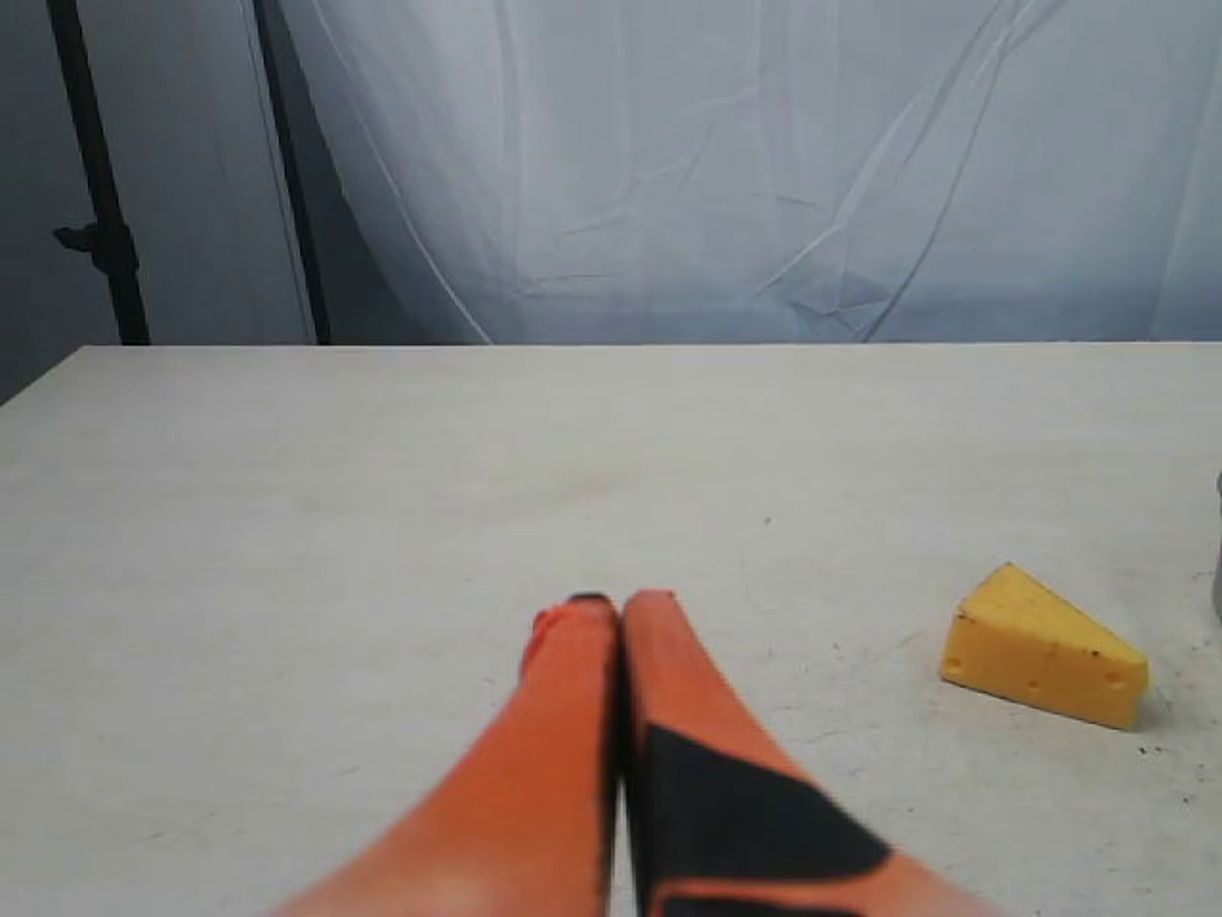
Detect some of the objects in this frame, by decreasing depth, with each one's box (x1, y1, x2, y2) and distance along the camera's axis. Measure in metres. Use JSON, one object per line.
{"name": "black metal pole", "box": [252, 0, 332, 346], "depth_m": 0.772}
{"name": "black metal pole", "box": [48, 0, 149, 346], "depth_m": 0.722}
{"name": "translucent plastic sheet", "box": [283, 0, 1222, 342], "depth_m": 0.681}
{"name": "yellow cheese wedge", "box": [941, 564, 1149, 728], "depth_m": 0.360}

